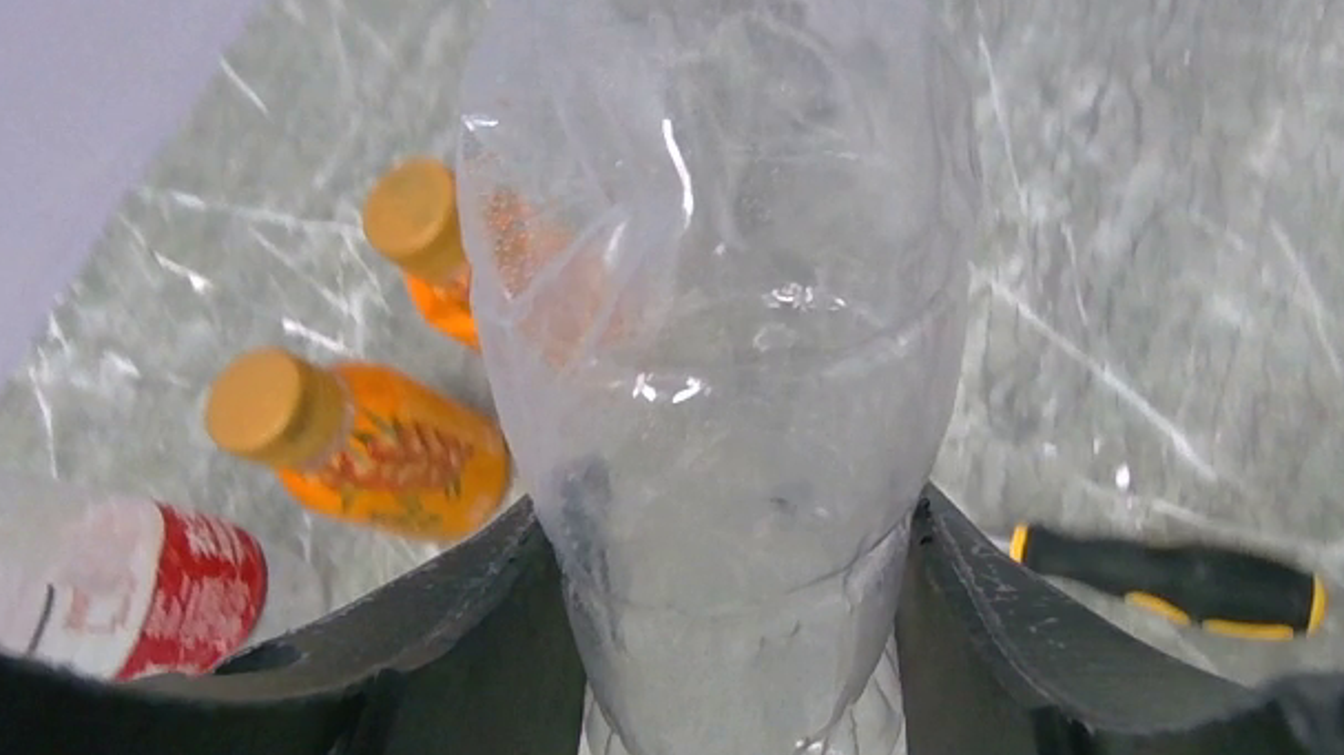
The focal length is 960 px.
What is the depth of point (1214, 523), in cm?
35.0
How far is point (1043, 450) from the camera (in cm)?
37.4
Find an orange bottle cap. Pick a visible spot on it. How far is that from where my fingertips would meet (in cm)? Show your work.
Where the fingertips would meet: pixel (755, 490), depth ≈ 14.9 cm
Orange bottle cap: pixel (277, 406), depth ≈ 32.7 cm
Ahead = object depth - fingertip depth = 32.7 - 14.9 = 17.8 cm
Right of the fingertips ≈ -17.2 cm
Down from the fingertips ≈ -0.8 cm
Straight-line distance = √(ahead² + right² + down²) = √(17.8² + (-17.2)² + (-0.8)²) = 24.8 cm
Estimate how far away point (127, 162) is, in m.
0.56
